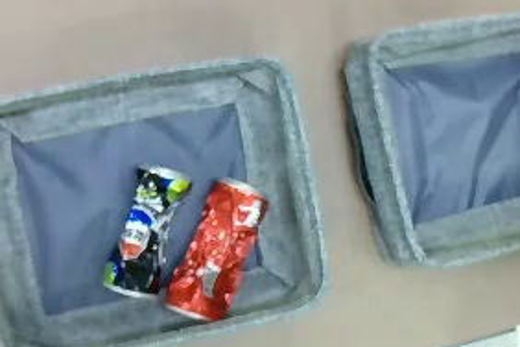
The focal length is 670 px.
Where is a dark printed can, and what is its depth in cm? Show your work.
Location: (135, 264)
Edge pixels: (128, 293), (165, 168)
Size in the image = √((165 - 128)² + (293 - 168)²) = 130 px
Physical size ≈ 11.0 cm
Distance from the camera = focal length × physical size / size in the image = 670 × 11.0 / 130 = 56.7 cm
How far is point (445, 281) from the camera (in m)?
0.678
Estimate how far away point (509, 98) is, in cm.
66.3
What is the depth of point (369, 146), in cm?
60.2
